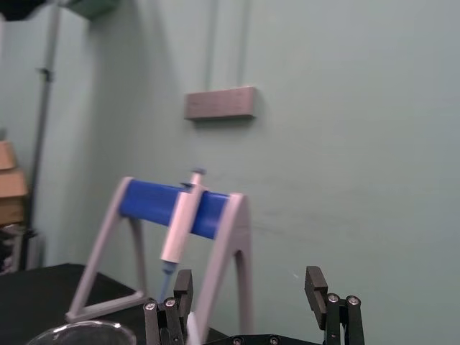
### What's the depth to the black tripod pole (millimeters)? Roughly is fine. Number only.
1015

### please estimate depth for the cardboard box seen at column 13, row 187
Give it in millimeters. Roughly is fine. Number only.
1550

